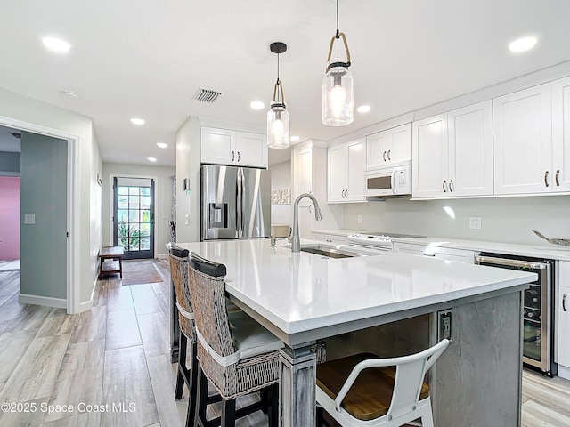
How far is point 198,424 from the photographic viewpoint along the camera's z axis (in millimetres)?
1524

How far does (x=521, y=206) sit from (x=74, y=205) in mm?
4915

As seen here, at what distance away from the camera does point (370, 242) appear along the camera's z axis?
12.6ft

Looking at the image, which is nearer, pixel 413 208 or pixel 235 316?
pixel 235 316

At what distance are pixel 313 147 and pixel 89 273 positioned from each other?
3.68m

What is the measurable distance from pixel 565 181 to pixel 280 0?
256 centimetres

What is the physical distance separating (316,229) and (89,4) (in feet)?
13.0

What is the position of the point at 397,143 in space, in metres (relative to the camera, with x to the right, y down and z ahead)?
(1.43, -0.89, 3.91)

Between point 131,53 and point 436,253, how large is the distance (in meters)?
3.20

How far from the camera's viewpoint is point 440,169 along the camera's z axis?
11.2 ft

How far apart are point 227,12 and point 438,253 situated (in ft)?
9.01

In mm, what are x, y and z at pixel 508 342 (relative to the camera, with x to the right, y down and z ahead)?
(1011, 581, 1388)

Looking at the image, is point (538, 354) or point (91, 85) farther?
point (91, 85)

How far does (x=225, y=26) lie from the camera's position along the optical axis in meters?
1.97

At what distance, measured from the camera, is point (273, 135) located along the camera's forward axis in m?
2.25

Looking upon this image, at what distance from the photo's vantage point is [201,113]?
3.75m

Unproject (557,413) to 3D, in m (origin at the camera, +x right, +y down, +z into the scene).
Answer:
(1.64, 1.21, 1.86)

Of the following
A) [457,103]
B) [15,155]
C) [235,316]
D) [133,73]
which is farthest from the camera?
[15,155]

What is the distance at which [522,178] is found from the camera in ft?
8.91

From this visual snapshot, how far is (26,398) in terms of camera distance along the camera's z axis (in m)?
1.98

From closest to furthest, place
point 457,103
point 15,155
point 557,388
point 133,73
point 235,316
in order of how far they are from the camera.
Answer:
1. point 235,316
2. point 557,388
3. point 133,73
4. point 457,103
5. point 15,155

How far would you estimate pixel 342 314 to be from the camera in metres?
0.89

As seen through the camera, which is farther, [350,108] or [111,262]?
[111,262]
